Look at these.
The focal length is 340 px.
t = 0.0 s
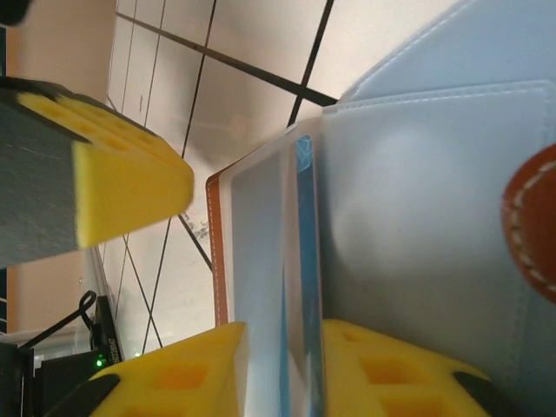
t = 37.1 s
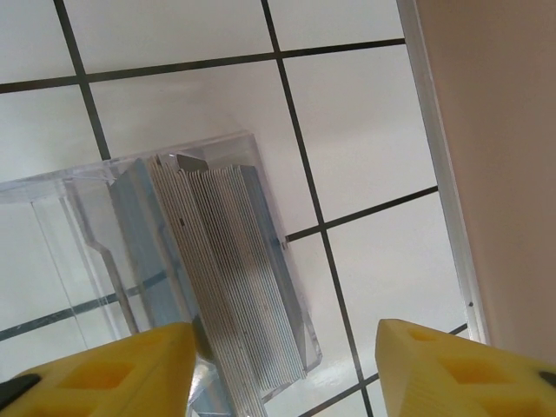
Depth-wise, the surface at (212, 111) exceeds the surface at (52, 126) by 26mm.
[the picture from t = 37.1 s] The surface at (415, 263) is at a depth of 226mm.
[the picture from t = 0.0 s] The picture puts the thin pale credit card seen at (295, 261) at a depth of 101mm.
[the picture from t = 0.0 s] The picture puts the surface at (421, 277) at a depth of 83mm.
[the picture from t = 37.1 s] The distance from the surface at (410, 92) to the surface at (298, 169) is 99mm.
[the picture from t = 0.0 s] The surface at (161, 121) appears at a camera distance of 259mm.
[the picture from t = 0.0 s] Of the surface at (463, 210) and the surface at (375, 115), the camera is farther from the surface at (375, 115).
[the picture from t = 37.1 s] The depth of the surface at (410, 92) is 226mm.
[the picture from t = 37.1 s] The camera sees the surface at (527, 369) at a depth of 63mm.
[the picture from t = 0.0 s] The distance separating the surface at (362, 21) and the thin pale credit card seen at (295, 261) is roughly 75mm.
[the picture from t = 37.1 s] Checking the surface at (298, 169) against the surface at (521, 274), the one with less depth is the surface at (298, 169).
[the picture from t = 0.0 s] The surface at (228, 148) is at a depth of 170mm.
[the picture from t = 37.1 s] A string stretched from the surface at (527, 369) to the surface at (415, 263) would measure 169mm.
